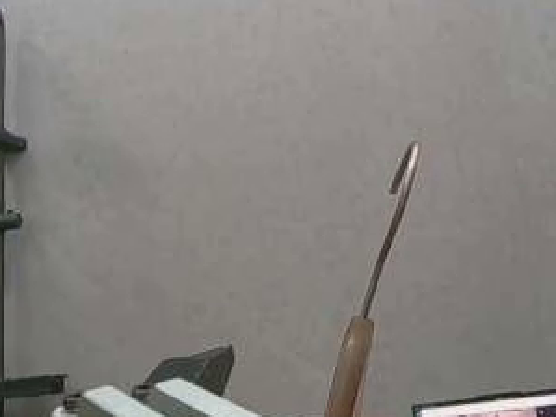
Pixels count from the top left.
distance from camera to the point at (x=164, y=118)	177 cm.
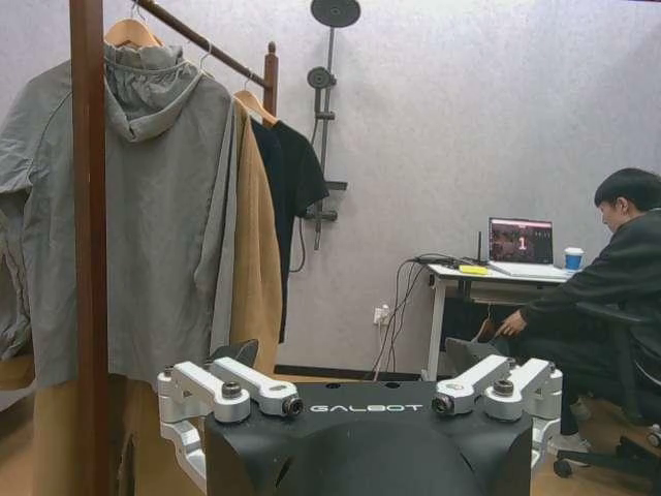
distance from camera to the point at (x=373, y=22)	215 cm.
